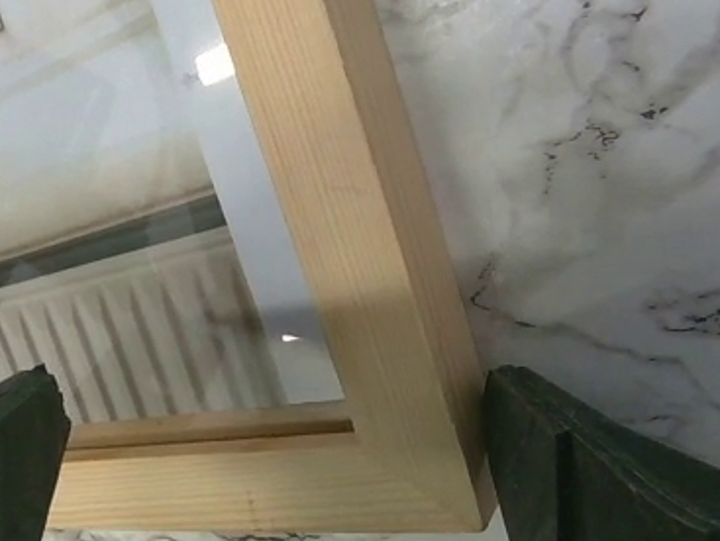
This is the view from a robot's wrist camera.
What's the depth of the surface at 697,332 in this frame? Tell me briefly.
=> The z-distance from the camera to the surface at 697,332 is 13.6 cm.
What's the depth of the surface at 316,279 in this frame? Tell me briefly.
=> The z-distance from the camera to the surface at 316,279 is 13.6 cm.
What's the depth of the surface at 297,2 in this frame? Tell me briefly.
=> The z-distance from the camera to the surface at 297,2 is 12.1 cm.
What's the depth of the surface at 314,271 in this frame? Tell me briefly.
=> The z-distance from the camera to the surface at 314,271 is 13.6 cm.
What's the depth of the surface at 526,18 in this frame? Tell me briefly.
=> The z-distance from the camera to the surface at 526,18 is 13.1 cm.
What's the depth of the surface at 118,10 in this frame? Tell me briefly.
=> The z-distance from the camera to the surface at 118,10 is 15.3 cm.
